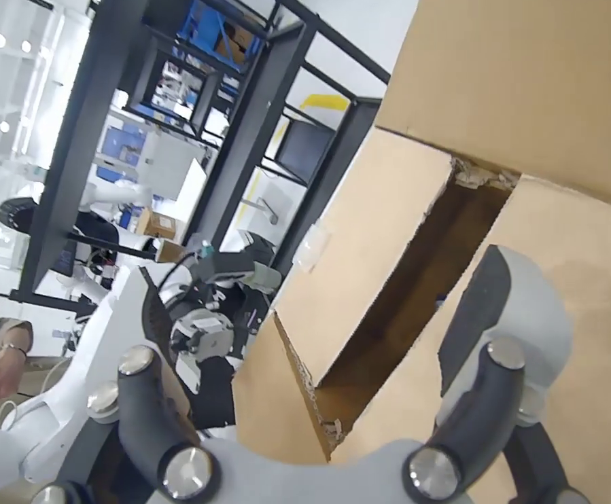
**Pixel 607,68 is how far from the camera? (Unit: cm) Number only.**
13.1

**checking depth order, pixel 417,450 or pixel 590,390 nearer the camera?**
pixel 417,450

**From where this photo was taken, how far away is pixel 281,333? (Unit: cm) Number only.**
35.8

**How far does pixel 531,30 lie from the point of view of this shot? (Unit: cm) Number only.**
16.7

